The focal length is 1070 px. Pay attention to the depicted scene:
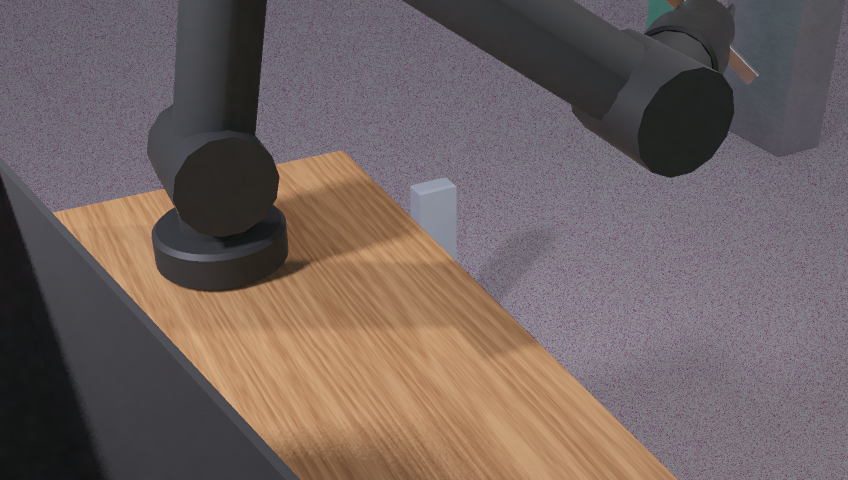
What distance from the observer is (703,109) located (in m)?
0.79

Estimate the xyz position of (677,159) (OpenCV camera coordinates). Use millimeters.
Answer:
(190, -60, 804)

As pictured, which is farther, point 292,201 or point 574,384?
point 292,201

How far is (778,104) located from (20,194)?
2341 millimetres

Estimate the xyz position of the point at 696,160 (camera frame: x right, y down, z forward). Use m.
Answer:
(0.207, -0.060, 0.813)

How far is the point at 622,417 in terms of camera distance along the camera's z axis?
181.3cm

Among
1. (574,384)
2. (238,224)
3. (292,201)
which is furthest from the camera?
(292,201)

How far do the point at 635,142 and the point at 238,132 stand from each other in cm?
31.0

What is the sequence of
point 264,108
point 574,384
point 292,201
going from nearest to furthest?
point 574,384, point 292,201, point 264,108

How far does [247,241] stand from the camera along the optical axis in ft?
2.92

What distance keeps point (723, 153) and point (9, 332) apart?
7.559 ft

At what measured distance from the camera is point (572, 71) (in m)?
0.79

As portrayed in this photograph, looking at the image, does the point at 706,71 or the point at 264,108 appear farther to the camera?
the point at 264,108

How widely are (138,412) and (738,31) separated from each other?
8.027 feet

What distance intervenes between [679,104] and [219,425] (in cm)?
48.2

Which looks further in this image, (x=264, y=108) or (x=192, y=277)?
(x=264, y=108)

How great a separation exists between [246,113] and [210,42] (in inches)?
2.62

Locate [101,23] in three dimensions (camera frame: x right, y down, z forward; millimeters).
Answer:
(-1099, -738, 3651)

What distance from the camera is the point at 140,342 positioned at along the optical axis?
1.546ft

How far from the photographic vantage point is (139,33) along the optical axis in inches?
140.01

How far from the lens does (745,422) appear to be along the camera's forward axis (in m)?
1.80

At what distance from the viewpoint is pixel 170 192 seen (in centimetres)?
84.3

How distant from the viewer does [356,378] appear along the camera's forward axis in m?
0.78
